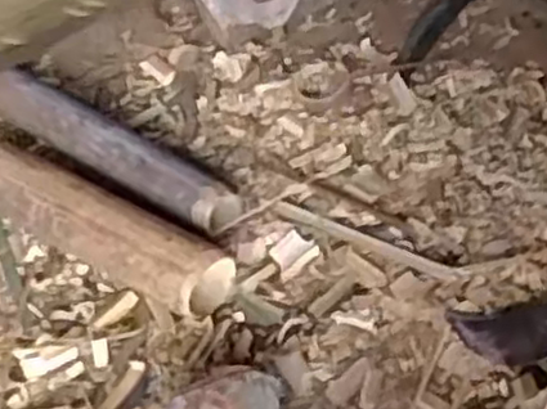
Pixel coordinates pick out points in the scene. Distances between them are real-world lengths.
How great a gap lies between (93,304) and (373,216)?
0.752ft

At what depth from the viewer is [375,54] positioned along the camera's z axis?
85.3 cm

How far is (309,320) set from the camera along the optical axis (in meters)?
0.677

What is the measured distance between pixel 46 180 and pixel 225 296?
0.174 m

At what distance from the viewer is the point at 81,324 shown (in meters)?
0.717

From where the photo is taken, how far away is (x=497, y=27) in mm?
844

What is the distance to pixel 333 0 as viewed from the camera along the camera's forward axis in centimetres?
89.3

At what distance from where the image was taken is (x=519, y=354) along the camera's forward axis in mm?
625

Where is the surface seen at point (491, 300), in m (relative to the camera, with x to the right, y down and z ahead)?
(0.163, 0.072, 0.660)

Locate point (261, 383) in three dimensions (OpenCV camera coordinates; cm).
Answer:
(-0.6, 11.6, 60.2)

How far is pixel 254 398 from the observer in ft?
1.940

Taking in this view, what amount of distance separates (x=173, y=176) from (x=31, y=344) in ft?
0.528

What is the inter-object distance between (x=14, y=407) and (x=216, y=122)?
294 mm

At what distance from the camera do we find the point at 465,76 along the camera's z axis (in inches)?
32.06

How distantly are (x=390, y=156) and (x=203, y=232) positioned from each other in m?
0.171

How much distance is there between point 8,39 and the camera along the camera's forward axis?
0.948 ft

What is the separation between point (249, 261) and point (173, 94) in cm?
22.2

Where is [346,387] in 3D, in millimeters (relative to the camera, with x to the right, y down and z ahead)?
(53, 128, 641)
